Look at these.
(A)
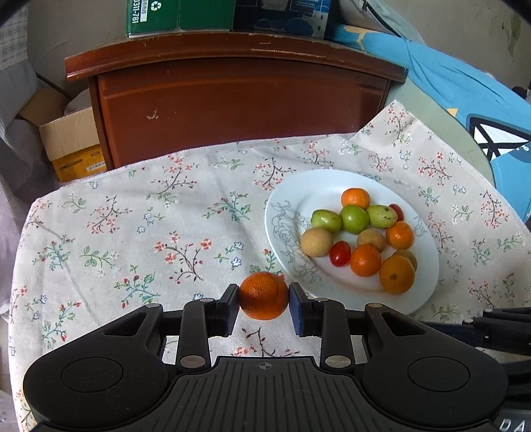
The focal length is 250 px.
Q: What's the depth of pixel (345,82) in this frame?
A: 12.2in
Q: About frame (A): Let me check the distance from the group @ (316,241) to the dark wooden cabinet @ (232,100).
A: 8.0in
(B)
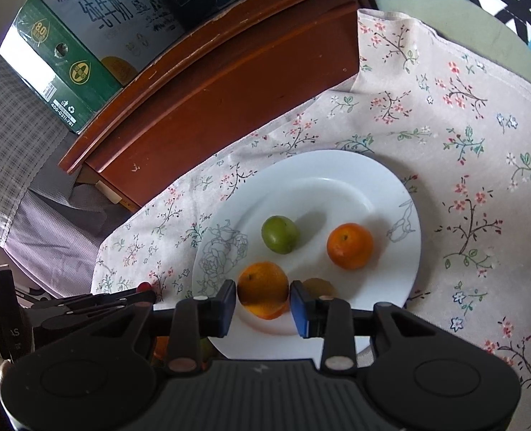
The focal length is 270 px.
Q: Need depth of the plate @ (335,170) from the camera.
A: 9.3in
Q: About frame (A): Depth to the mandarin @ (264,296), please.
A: 5.4in
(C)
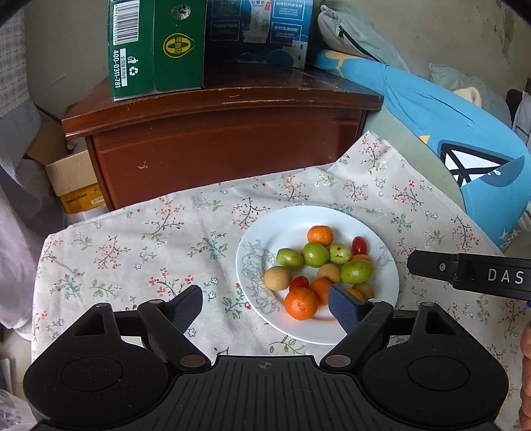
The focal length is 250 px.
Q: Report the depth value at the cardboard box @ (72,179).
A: 14.2in
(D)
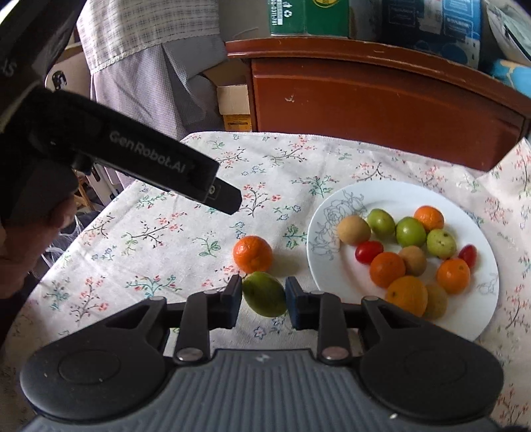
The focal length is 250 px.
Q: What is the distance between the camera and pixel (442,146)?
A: 10.9in
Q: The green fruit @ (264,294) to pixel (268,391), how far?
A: 3.5in
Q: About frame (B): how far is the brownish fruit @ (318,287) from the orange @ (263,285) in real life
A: 1.8in
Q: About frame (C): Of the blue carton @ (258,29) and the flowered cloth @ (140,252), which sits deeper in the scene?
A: The blue carton
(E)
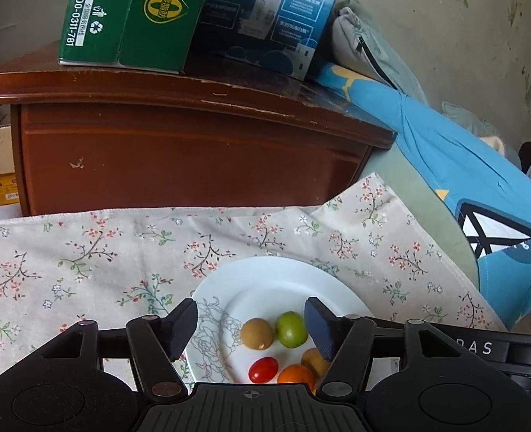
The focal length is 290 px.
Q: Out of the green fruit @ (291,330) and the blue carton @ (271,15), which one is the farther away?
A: The blue carton
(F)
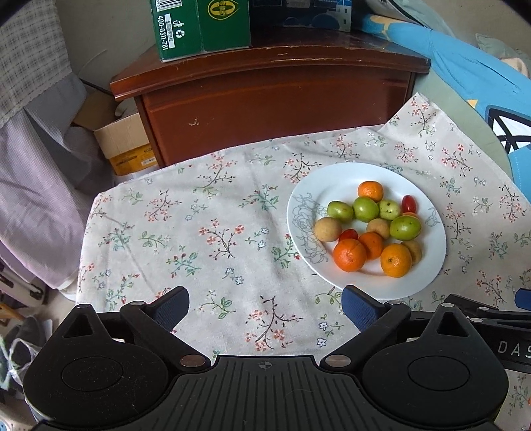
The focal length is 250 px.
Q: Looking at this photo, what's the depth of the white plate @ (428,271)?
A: 8.9in
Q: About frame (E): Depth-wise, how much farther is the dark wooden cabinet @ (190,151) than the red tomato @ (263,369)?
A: 3.5in
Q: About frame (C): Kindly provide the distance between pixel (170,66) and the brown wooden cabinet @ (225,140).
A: 5.3in
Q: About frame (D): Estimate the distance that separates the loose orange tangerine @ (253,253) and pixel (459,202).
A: 10.7in
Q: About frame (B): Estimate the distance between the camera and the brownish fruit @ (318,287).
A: 6.4in
